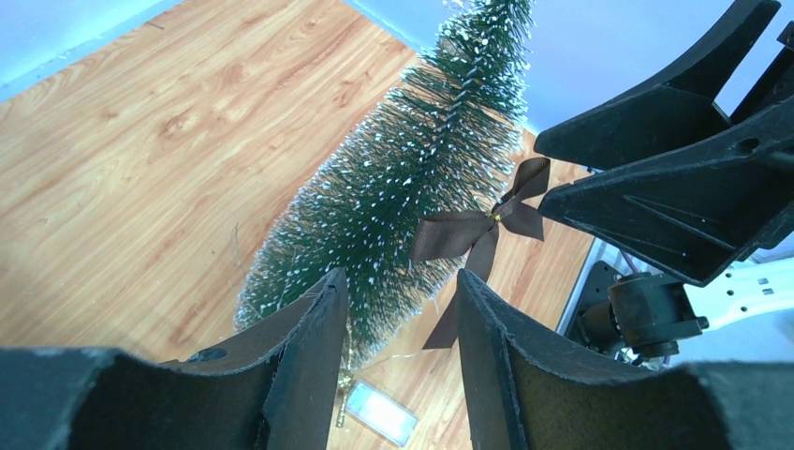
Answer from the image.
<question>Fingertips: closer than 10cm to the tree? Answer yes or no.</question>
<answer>yes</answer>
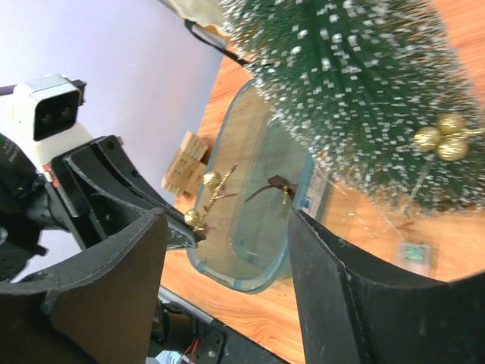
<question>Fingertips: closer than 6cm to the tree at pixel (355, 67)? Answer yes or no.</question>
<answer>no</answer>
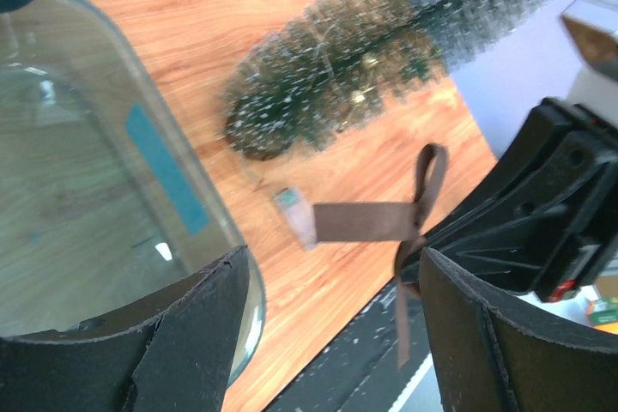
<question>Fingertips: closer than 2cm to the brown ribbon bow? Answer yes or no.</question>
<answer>no</answer>
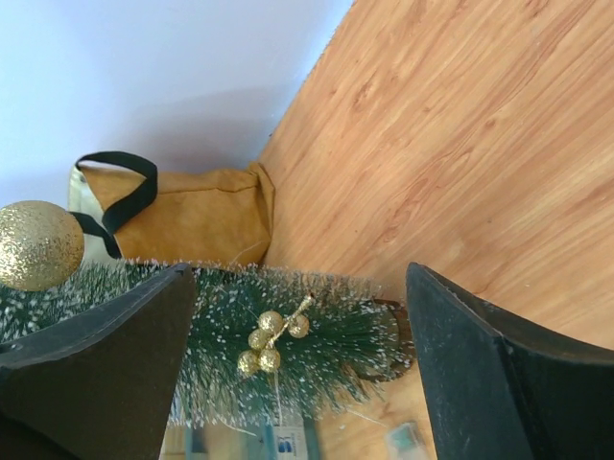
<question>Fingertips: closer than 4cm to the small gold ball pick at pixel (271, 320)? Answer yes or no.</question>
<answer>no</answer>
